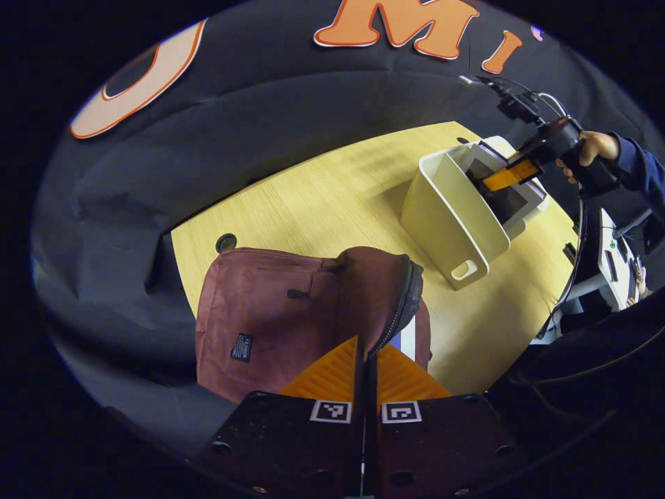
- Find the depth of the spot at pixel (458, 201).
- About 14.8 in from the camera.
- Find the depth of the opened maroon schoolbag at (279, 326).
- About 12.8 in from the camera.
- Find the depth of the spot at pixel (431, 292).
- About 16.0 in from the camera.
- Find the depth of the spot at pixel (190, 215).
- About 18.7 in from the camera.
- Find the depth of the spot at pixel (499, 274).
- About 16.4 in from the camera.
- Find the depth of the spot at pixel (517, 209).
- About 11.5 in from the camera.
